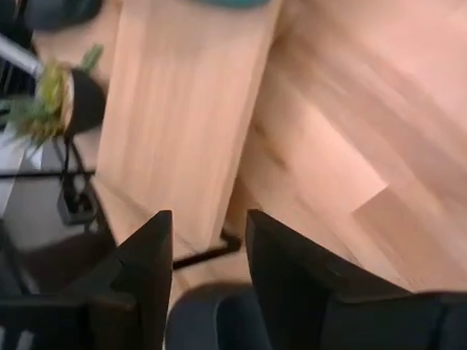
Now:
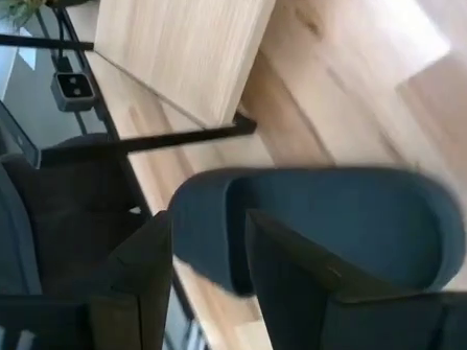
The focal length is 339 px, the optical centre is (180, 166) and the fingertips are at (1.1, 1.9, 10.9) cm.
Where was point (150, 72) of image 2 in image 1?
[145, 194]
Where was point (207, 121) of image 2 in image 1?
[196, 246]
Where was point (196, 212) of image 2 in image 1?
[192, 321]
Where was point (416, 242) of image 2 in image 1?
out of view
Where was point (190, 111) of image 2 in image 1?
[182, 235]
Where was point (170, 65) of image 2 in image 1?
[162, 192]
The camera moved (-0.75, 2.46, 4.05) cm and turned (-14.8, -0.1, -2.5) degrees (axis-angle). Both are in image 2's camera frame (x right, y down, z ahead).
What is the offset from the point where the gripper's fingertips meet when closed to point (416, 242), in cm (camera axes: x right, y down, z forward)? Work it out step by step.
Match in image 1: out of view, so can't triangulate
Estimated depth ≈ 19.5 cm
Right of the camera = (x - centre x) · depth / focal length = (416 - 180) · 19.5 / 339 = 13.6 cm
Down from the camera = (y - centre y) · depth / focal length = (242 - 166) · 19.5 / 339 = 4.4 cm
From the fingertips = (right, down, depth) - fingertips = (13.6, 4.4, 19.5) - (1.1, 1.9, 10.9) = (12.5, 2.5, 8.6) cm
Between the fingers? no
